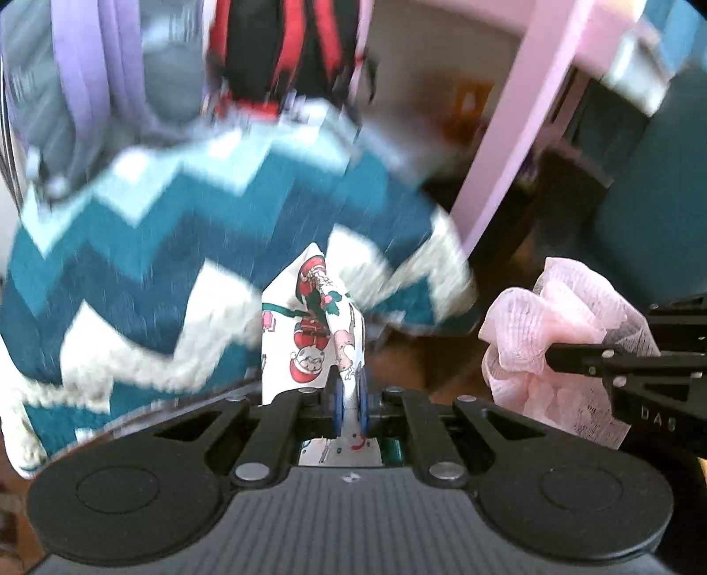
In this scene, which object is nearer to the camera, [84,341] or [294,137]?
[84,341]

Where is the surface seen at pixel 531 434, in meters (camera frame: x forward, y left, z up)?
(0.071, -0.047, -0.036)

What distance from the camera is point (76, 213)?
33.8cm

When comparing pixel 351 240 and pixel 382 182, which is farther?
pixel 382 182

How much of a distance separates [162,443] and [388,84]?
0.892 m

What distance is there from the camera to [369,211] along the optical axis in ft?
1.325

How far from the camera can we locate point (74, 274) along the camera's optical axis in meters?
0.286

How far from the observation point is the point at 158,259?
318 mm

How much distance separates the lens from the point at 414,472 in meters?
0.060

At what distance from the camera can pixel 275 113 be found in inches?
19.90

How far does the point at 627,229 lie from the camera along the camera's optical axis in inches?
11.33

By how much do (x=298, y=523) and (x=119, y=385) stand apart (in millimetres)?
361

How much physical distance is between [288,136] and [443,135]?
49.3 cm

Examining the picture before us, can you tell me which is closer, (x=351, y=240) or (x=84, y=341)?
(x=84, y=341)

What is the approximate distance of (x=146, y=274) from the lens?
304 millimetres

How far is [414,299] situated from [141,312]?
1.254ft

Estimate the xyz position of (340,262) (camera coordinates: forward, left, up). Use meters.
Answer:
(0.358, 0.011, 0.034)
